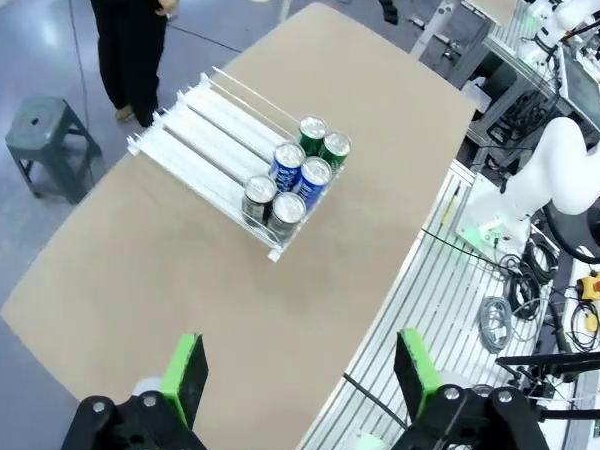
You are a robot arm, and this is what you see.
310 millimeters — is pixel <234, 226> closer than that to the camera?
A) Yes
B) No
B) No
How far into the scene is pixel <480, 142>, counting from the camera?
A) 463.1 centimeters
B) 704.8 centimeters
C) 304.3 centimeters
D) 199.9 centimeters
D) 199.9 centimeters
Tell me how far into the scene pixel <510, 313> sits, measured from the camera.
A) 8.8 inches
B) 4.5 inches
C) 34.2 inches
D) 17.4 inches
C) 34.2 inches
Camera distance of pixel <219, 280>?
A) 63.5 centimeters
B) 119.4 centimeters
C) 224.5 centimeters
A) 63.5 centimeters
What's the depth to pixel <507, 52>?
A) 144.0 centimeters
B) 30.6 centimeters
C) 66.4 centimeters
A) 144.0 centimeters
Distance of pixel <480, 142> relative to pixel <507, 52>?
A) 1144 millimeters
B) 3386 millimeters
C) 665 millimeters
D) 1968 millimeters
C) 665 millimeters
